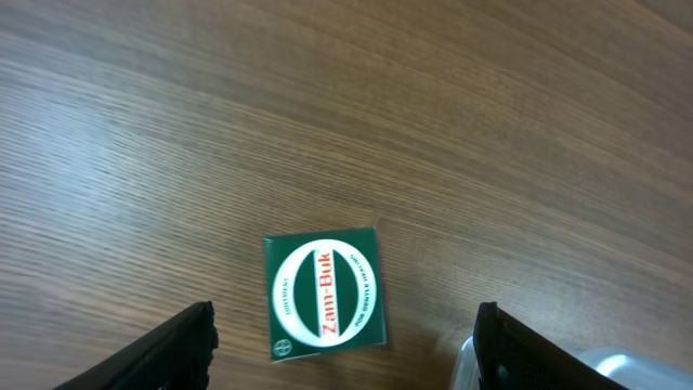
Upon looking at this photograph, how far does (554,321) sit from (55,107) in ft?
1.13

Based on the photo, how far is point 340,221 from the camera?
0.22 metres

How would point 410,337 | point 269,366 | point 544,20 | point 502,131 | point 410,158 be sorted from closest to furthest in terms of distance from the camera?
point 269,366
point 410,337
point 410,158
point 502,131
point 544,20

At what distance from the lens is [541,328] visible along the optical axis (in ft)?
0.81

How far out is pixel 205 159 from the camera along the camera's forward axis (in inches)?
8.15

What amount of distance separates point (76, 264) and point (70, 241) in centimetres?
1.3

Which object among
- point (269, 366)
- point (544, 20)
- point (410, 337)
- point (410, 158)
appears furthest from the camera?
point (544, 20)

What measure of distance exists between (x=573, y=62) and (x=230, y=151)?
0.29 metres

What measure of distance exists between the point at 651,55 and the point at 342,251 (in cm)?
35.8

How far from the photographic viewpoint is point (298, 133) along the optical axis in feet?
0.74

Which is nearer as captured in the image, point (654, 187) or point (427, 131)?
point (427, 131)

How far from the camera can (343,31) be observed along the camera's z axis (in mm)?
246

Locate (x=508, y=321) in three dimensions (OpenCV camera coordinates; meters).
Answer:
(0.036, 0.028, 0.079)

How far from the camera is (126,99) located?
0.20m

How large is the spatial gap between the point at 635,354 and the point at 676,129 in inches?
8.18

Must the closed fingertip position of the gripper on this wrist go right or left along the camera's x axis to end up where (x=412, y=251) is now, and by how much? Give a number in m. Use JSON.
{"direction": "right", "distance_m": 0.044}

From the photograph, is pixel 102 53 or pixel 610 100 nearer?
pixel 102 53

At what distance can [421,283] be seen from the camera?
0.755 ft

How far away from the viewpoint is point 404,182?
0.24m

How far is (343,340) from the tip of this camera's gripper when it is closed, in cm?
10.1

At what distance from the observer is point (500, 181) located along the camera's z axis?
26.0cm

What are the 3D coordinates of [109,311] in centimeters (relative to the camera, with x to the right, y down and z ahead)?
(-12.4, 6.0, 18.2)

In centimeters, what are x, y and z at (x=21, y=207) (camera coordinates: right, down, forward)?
(-16.8, 0.6, 17.9)

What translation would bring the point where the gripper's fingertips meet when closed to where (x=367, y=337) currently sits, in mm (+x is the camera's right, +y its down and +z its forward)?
(12, 43, 95)

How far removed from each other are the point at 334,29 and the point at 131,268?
19.6 centimetres

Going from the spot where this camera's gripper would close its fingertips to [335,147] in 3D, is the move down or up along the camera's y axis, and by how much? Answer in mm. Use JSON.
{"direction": "up", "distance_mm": 65}

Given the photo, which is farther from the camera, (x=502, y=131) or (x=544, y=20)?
(x=544, y=20)
